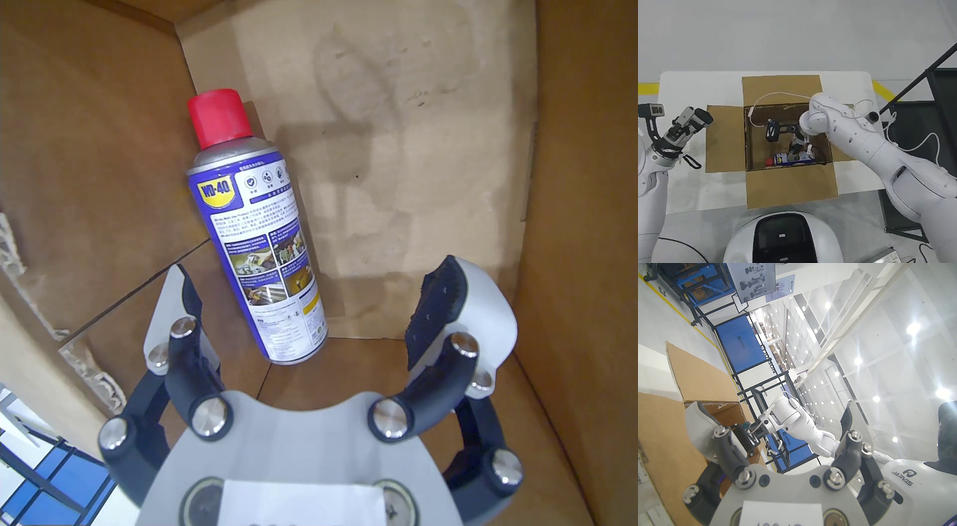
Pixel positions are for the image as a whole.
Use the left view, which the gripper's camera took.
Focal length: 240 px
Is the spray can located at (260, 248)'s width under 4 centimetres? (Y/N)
N
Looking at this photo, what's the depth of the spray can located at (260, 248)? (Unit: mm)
Maybe 147 millimetres.
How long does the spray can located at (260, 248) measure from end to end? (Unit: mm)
I make the spray can located at (260, 248) about 192 millimetres.
